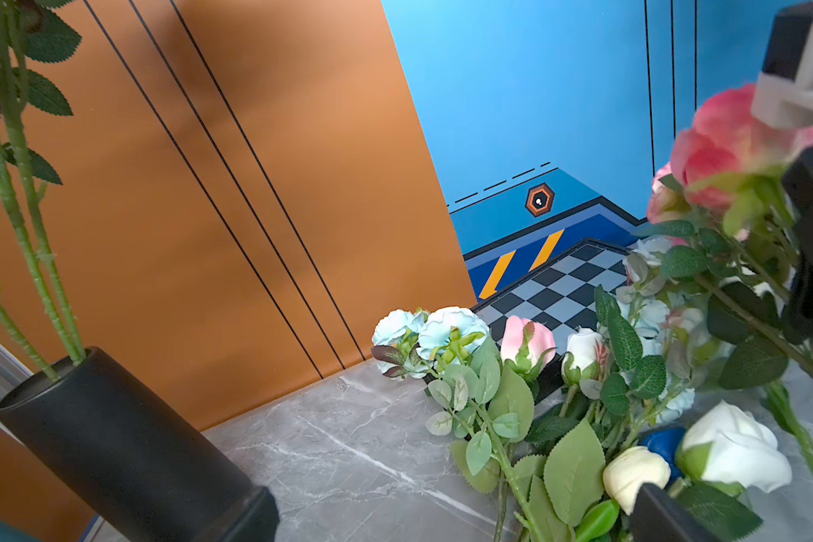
The black vase seen at [93, 423] lies roughly 13.8 inches from the fingertips.
Measured from the fingertips, the pink flower seen at [542, 339] is 10.9 inches away.
